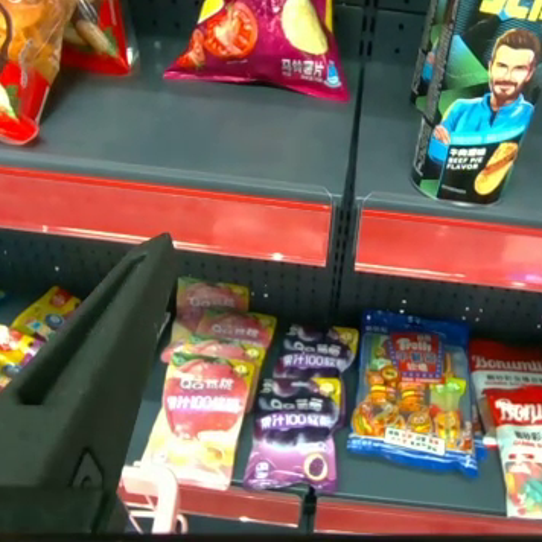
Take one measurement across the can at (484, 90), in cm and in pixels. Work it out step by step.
Real span ~ 6.2 cm
Opposite edges: (431, 78), (535, 103)
Span in pixels = sqrt((535 - 431)**2 + (103 - 78)**2) = 107 px
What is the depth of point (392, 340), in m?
0.716
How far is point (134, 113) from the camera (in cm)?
38.8
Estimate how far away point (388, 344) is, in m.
0.710
